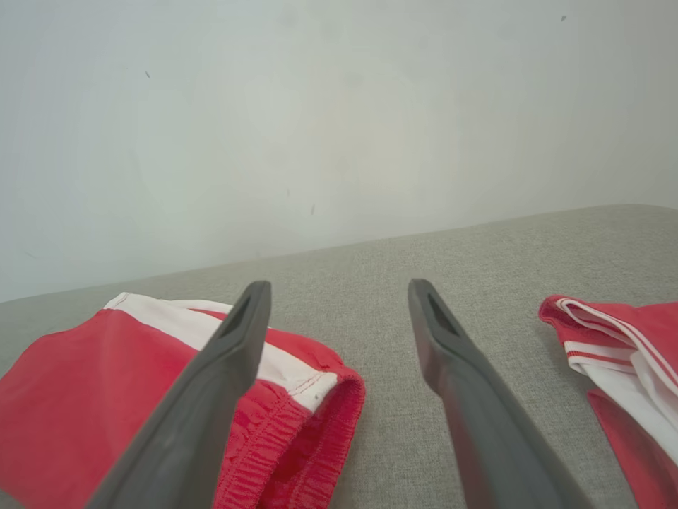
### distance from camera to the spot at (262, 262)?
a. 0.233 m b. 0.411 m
b

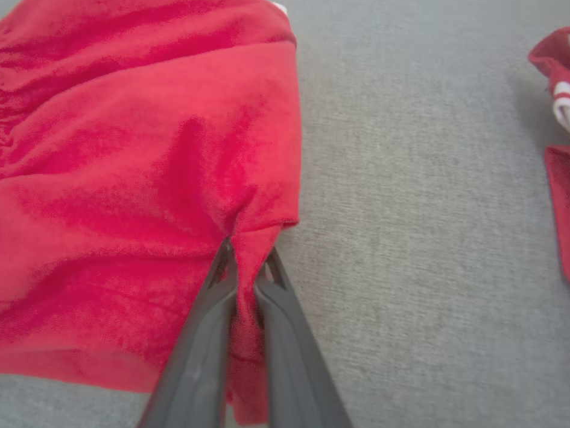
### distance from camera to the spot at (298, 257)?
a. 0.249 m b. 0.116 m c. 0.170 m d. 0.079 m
b

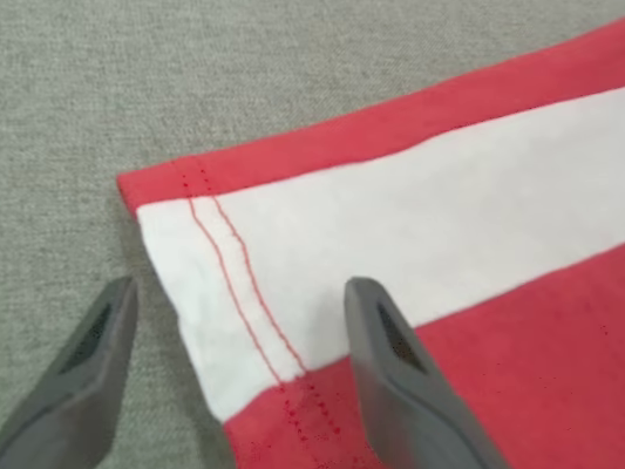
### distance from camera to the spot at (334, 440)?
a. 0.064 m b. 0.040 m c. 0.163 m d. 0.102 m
d

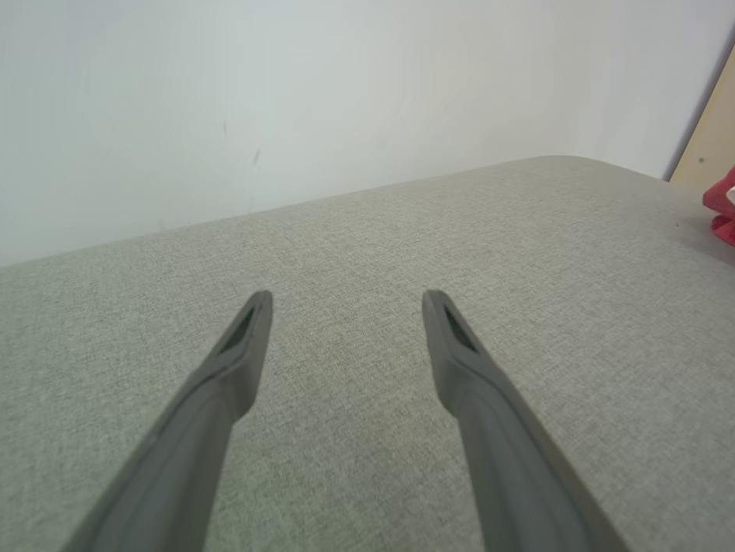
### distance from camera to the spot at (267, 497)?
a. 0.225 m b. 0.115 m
b

